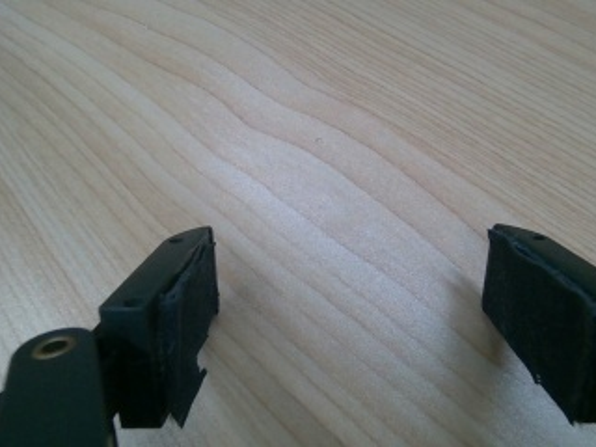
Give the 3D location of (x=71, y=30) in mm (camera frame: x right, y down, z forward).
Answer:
(-90, -77, 164)

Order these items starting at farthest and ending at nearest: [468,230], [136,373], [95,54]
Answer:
1. [95,54]
2. [468,230]
3. [136,373]

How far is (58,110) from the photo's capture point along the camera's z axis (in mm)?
143

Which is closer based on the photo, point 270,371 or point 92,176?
point 270,371

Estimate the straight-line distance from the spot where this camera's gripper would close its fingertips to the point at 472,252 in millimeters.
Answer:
36

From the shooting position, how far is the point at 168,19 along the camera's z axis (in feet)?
0.55

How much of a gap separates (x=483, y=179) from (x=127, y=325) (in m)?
0.11

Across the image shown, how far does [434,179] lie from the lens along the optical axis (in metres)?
0.12

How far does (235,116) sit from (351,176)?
0.151ft

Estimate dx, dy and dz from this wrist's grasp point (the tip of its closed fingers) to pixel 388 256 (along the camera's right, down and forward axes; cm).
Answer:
(1.2, 0.1, 0.1)

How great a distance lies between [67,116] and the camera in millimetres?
141

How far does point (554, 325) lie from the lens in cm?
6.9

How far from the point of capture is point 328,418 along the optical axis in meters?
0.09

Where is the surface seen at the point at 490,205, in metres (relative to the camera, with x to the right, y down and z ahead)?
(0.059, -0.005, 0.120)

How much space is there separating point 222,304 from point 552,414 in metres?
0.08

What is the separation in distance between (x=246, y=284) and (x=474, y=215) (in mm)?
70

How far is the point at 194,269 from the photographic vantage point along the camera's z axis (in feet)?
0.25

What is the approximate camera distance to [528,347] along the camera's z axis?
7.6 centimetres

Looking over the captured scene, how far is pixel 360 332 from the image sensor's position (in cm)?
10.3

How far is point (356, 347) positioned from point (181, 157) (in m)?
0.08

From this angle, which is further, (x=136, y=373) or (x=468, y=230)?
(x=468, y=230)

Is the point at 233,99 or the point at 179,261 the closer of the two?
the point at 179,261

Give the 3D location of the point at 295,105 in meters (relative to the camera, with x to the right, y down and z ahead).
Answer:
(-0.001, -0.041, 0.142)

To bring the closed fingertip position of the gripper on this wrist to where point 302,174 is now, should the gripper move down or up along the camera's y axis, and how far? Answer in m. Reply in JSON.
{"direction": "up", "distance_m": 0.024}

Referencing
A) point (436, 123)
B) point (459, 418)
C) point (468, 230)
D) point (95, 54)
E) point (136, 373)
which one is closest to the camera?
point (136, 373)

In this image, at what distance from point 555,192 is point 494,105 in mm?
39

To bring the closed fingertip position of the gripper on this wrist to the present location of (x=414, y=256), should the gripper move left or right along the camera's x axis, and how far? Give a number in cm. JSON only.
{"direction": "right", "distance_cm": 1.9}
